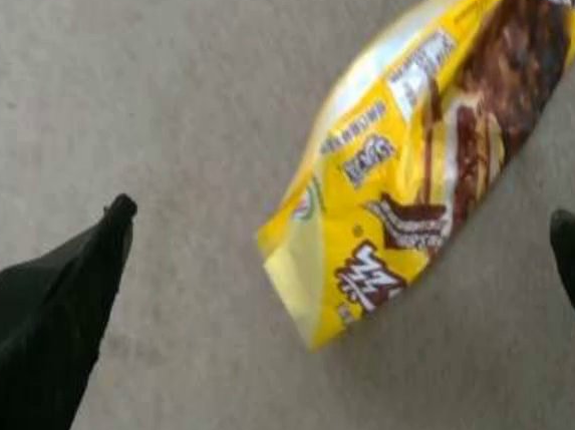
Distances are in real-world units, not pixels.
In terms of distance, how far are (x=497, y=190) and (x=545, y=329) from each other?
39 mm

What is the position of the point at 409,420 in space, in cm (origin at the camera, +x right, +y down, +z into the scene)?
(4.1, 5.2, 16.2)

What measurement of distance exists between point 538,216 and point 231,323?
0.114 meters

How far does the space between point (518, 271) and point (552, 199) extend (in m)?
0.022

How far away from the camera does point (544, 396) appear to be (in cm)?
15.4

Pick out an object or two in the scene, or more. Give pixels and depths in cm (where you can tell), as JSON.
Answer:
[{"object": "yellow wrapper", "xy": [448, 108]}, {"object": "floor", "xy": [25, 54], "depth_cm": 24.7}]

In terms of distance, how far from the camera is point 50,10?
0.249 metres

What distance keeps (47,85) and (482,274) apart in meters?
0.205

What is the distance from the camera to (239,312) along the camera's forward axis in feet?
0.616

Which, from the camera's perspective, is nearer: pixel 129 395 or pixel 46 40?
pixel 129 395

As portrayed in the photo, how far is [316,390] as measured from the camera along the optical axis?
6.83 inches

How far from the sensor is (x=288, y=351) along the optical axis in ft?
0.589

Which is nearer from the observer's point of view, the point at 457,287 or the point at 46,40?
the point at 457,287

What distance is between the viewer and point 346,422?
0.551ft

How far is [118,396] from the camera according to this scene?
19.4cm

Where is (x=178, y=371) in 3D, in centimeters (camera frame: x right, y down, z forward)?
(-4.2, 4.5, 18.9)

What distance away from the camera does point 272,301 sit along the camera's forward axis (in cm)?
18.5
